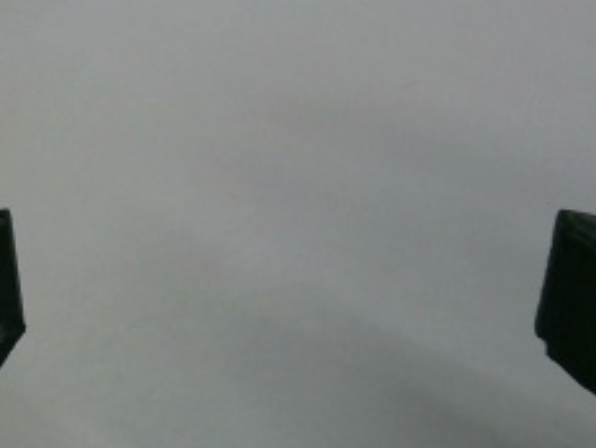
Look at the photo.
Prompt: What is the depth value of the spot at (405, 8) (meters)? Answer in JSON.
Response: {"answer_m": 0.206}

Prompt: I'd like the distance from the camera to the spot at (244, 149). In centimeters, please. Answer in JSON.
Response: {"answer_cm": 17.1}

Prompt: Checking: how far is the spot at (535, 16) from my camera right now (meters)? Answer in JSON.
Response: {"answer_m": 0.203}

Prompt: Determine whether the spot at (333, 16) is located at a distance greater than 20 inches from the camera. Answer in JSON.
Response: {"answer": false}

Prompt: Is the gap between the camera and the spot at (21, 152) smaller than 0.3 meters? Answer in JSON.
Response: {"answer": true}

